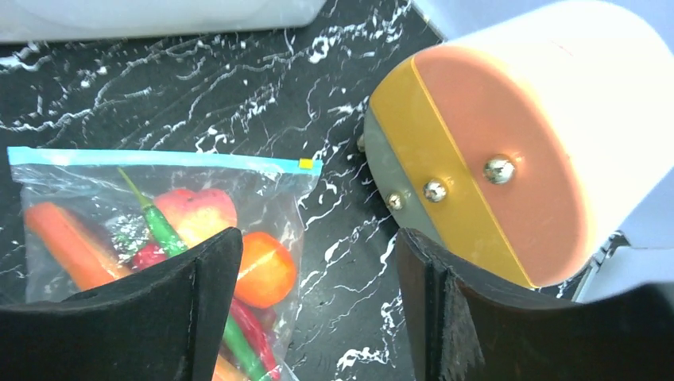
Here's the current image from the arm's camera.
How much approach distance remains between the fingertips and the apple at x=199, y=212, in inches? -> About 4.1 in, forward only.
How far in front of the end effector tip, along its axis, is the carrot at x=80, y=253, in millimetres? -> 50 mm from the fingertips.
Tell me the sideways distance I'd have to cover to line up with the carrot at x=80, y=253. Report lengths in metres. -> 0.184 m to the left, roughly.
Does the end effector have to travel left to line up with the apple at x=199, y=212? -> yes
